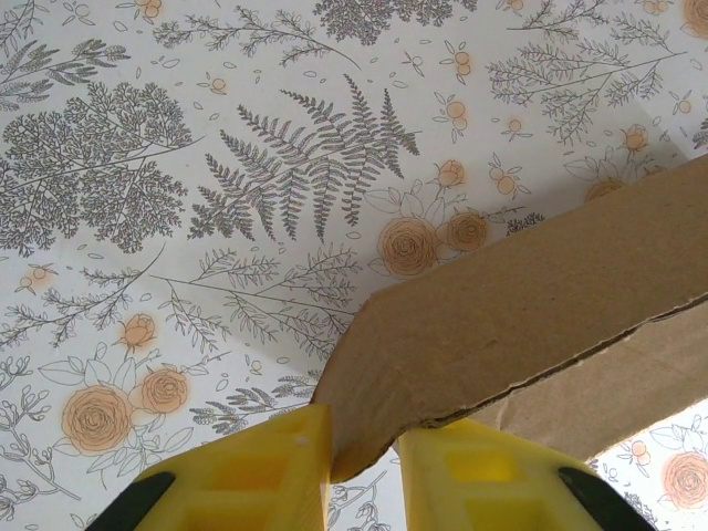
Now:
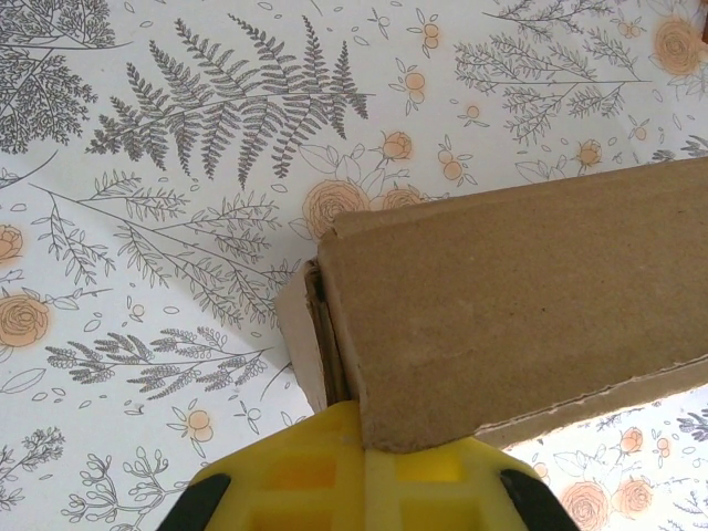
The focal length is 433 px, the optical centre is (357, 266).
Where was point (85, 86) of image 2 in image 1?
[176, 183]
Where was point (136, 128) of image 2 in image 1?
[224, 209]
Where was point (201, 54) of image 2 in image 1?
[265, 131]
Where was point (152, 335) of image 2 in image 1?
[271, 385]
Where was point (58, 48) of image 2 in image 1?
[149, 155]
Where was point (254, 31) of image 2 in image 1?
[305, 99]
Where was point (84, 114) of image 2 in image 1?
[180, 207]
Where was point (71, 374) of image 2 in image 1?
[214, 428]
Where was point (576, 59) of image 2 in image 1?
[606, 49]
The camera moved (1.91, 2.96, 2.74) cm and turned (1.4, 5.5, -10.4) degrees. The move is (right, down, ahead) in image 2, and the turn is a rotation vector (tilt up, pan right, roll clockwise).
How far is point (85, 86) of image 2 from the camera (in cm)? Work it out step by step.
Same point in image 1: (176, 183)
Lens distortion: small
Corrected for the turn = (176, 183) rotated by (-1.4, -5.5, 10.4) degrees = (144, 154)
Parallax in y = 154 − 86 = 68 px
Pixels from centre = 154 − 266 = -112 px
Depth = (focal length × move down − pixels from centre × move ahead) ÷ parallax = (433 × 2.96 − (-112) × 2.74) ÷ 68 = (1281.68 − (-306.88)) ÷ 68 = 1588.56 ÷ 68 = 23.4 cm
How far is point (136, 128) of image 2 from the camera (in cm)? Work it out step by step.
Same point in image 1: (224, 209)
Lens distortion: small
Corrected for the turn = (224, 209) rotated by (-1.4, -5.5, 10.4) degrees = (190, 190)
Parallax in y = 190 − 128 = 62 px
Pixels from centre = 190 − 266 = -76 px
Depth = (focal length × move down − pixels from centre × move ahead) ÷ parallax = (433 × 2.96 − (-76) × 2.74) ÷ 62 = (1281.68 − (-208.24)) ÷ 62 = 1489.92 ÷ 62 = 24.0 cm
